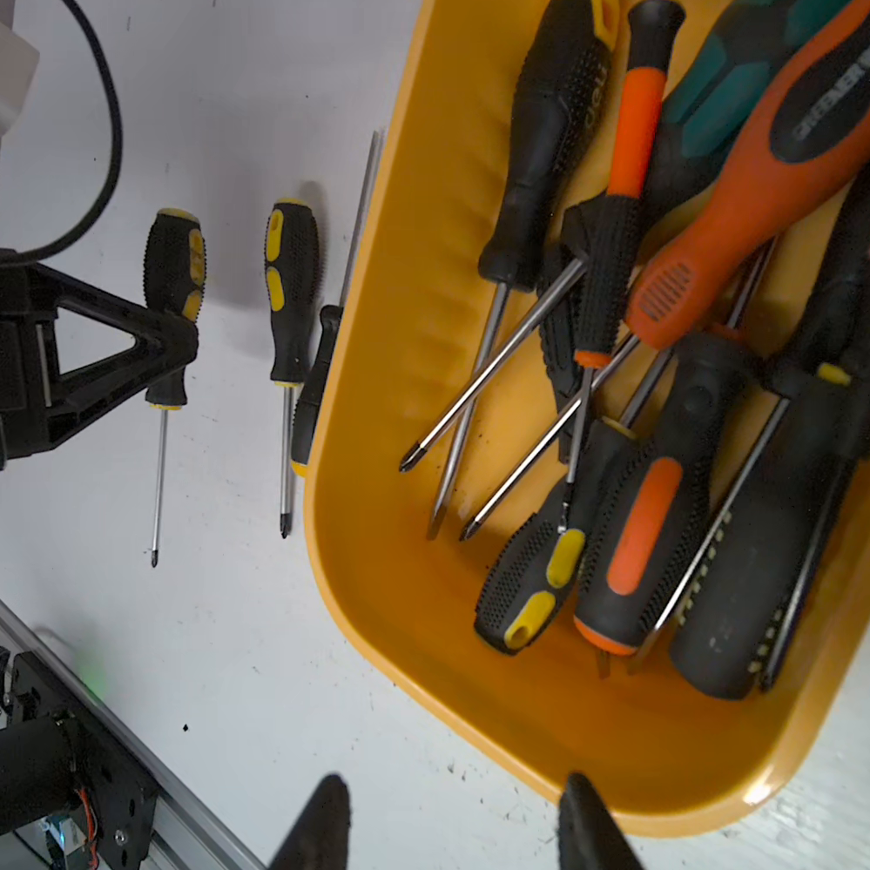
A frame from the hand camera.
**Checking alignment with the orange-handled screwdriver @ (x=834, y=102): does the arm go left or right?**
Right

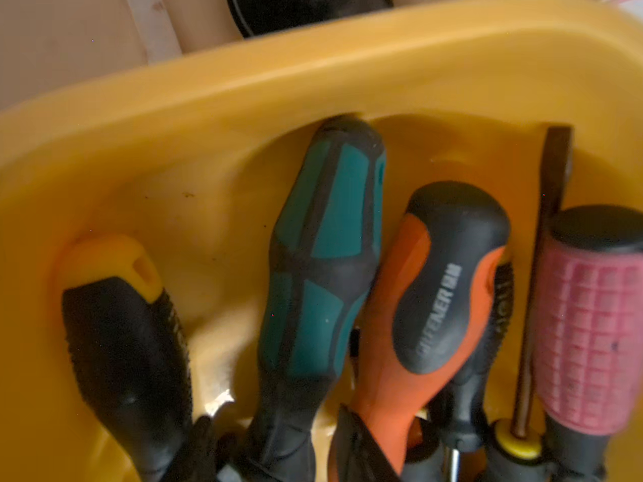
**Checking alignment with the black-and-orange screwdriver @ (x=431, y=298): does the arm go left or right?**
Right

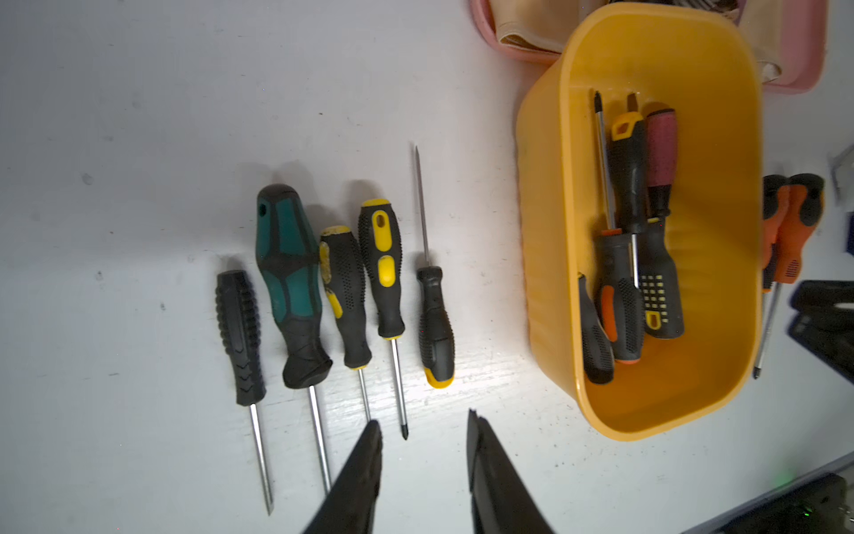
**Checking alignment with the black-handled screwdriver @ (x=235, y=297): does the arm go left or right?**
Left

